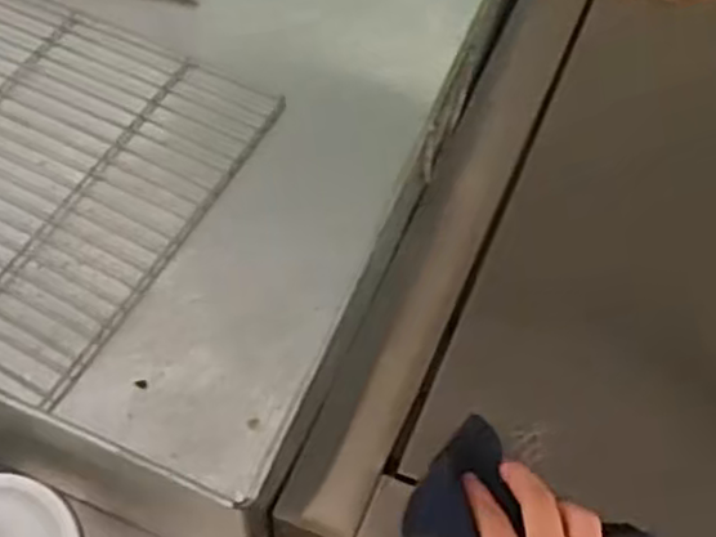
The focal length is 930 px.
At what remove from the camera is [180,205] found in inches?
30.22

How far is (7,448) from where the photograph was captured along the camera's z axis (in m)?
0.64

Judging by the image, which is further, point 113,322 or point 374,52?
point 374,52

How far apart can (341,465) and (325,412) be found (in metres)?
0.10

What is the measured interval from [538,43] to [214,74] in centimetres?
28.9

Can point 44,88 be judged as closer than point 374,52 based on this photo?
Yes

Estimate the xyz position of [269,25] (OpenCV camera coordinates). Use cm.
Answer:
(-9.0, -24.5, 94.7)

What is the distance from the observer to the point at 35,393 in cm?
66.6

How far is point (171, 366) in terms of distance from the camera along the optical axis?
2.268 feet

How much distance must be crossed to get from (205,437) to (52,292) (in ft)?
0.59

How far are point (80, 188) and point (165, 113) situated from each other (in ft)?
0.35

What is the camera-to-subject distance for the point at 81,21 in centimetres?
88.5

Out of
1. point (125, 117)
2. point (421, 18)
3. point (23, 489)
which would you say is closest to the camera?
point (23, 489)

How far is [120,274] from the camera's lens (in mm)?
732

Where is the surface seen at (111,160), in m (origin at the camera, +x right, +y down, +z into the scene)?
(-0.213, -0.093, 0.792)

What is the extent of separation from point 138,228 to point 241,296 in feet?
0.36

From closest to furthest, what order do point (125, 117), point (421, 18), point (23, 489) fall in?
1. point (23, 489)
2. point (125, 117)
3. point (421, 18)

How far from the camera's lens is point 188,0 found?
2.998 ft

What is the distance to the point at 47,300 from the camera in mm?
720

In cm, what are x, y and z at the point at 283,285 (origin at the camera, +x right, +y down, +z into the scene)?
(-5.8, 1.3, 72.1)

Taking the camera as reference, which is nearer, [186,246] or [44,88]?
[186,246]

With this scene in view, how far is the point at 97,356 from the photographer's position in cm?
69.6

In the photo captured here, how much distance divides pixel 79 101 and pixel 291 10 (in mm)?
241
